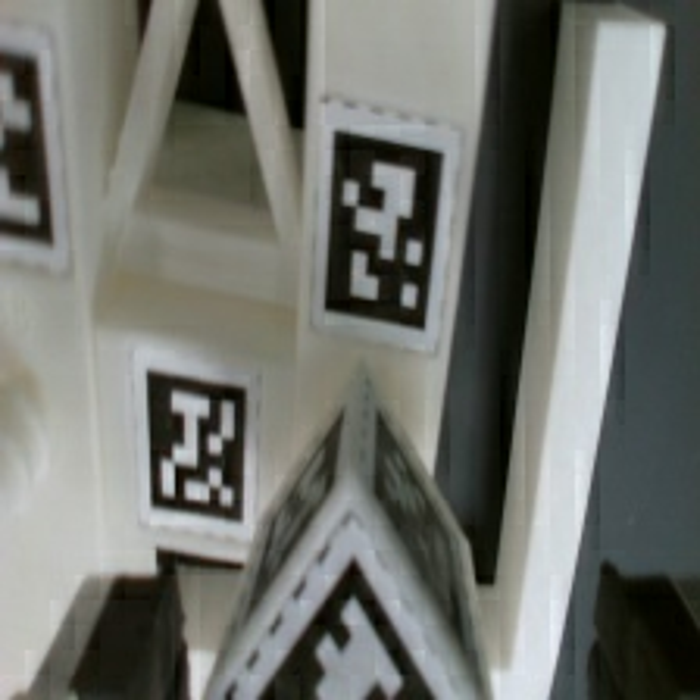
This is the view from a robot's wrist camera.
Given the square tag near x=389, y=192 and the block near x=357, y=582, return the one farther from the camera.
square tag
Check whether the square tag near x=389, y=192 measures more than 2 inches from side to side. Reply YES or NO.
NO
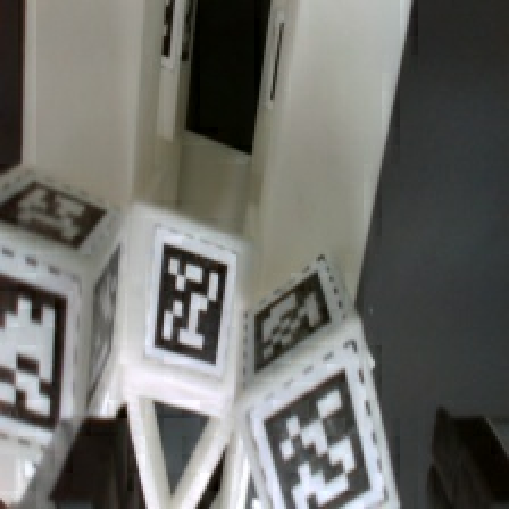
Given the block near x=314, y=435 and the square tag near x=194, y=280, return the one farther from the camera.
square tag
